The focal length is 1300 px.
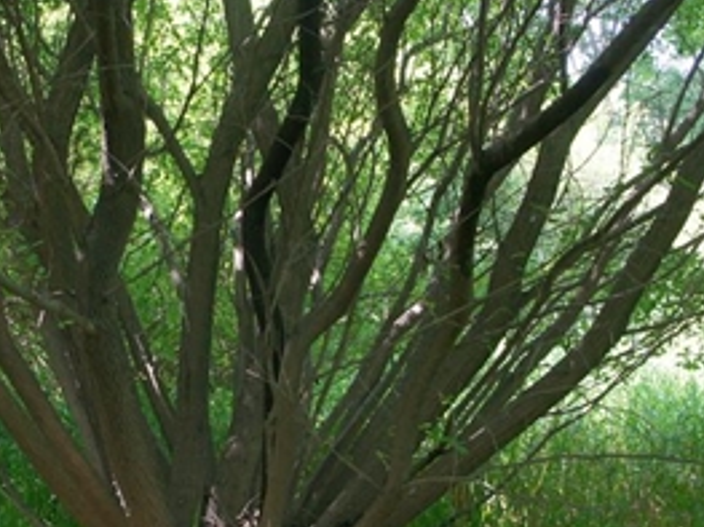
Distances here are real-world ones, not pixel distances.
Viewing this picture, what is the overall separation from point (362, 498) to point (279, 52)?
4.29ft

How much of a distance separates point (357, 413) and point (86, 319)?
3.54ft

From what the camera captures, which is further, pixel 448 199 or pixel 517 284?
pixel 448 199

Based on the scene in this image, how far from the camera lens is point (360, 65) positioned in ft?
12.4

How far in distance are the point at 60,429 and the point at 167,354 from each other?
1.27 metres

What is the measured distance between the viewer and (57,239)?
3282 millimetres

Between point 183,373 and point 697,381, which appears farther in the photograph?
point 697,381

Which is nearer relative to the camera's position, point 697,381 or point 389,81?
point 389,81

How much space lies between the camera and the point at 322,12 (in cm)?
335

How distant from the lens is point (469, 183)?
2944 mm

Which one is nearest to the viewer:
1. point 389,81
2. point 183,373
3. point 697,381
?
point 389,81

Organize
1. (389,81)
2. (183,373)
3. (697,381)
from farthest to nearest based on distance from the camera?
(697,381) → (183,373) → (389,81)

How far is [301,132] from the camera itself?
355 centimetres

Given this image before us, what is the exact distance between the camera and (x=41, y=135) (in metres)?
2.99

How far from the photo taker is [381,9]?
145 inches

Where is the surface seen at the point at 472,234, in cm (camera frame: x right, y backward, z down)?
(27, -306, -7)

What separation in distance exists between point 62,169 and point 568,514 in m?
2.41

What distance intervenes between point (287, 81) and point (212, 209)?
1.79 ft

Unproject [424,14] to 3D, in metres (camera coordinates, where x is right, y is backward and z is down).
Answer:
(0.22, -4.26, -0.79)

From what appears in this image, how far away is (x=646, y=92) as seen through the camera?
436 cm

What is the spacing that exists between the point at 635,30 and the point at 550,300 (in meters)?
0.93

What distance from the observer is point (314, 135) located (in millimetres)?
3370

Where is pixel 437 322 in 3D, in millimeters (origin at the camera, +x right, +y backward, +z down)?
(202, -3193, 144)
